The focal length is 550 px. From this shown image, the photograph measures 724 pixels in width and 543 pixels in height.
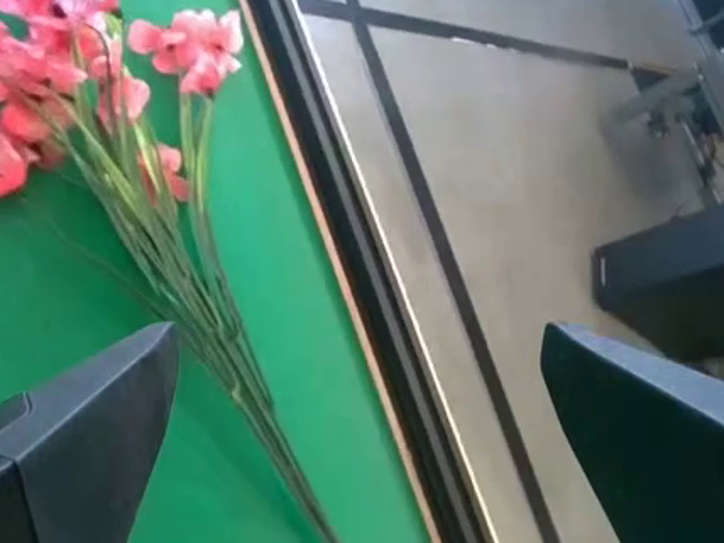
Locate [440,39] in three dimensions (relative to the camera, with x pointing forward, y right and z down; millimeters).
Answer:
(2044, 290, -864)

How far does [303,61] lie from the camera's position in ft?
1.070

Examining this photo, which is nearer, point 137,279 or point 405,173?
point 137,279

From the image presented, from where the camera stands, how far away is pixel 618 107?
2803mm

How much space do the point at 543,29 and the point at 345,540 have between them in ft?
9.146

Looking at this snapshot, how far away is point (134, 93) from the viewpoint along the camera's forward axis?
228 millimetres

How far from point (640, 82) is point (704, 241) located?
5.392 ft

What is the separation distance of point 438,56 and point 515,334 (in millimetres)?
1023

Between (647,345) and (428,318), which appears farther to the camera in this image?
(647,345)

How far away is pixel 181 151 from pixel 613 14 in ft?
11.810

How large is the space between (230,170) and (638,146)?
2.966m

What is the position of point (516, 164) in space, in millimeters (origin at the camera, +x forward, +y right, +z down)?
(2090, 574, -400)

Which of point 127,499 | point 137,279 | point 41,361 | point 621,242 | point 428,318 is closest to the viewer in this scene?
point 127,499

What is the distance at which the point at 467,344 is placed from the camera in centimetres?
163.5

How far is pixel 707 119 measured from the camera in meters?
2.437

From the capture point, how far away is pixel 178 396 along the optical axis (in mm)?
239

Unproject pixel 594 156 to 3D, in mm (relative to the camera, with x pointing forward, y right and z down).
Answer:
(2496, 1026, -512)

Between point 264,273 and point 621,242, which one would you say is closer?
point 264,273

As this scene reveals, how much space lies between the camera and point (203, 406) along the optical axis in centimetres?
24.4

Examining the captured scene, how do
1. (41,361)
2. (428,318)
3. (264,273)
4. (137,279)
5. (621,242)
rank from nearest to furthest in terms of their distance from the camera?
(41,361) < (137,279) < (264,273) < (428,318) < (621,242)

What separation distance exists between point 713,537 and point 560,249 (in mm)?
2137

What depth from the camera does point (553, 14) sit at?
8.918 feet

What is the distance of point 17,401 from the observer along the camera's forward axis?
0.226 feet
